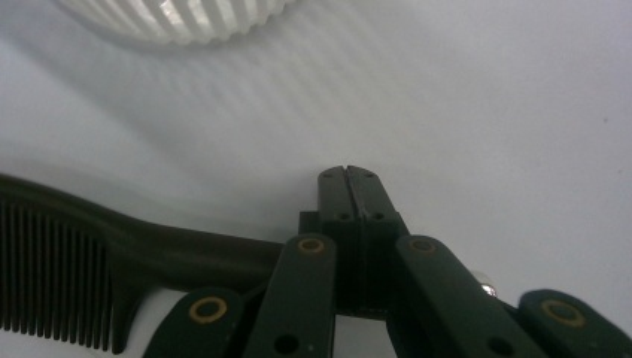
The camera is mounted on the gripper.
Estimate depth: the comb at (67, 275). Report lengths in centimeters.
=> That's 10.0cm.
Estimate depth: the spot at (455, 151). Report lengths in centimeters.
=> That's 11.4cm.
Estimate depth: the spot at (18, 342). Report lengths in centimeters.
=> That's 10.6cm.
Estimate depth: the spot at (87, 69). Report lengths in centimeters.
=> That's 11.3cm.
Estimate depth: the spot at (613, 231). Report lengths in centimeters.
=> That's 11.3cm.
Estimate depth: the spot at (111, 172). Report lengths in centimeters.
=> That's 11.1cm.
